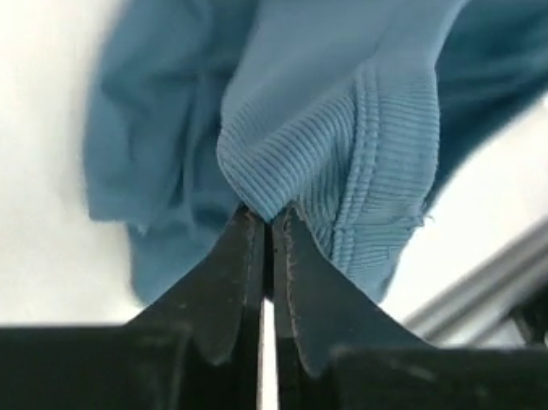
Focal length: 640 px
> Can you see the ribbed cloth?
yes
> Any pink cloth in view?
no
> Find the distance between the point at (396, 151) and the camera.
14 centimeters
